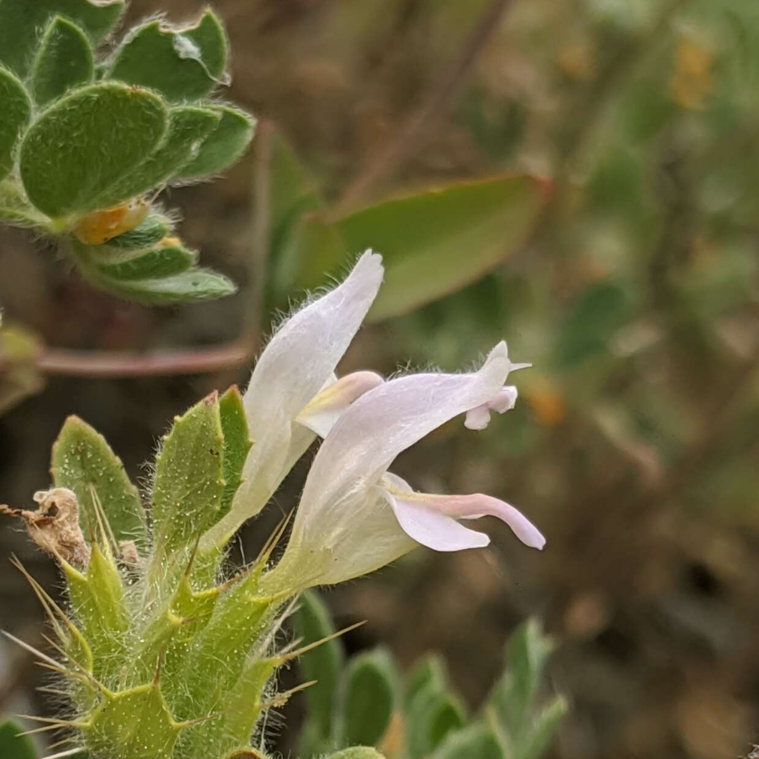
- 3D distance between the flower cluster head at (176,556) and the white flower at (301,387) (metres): 0.009
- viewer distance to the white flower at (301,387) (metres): 0.084
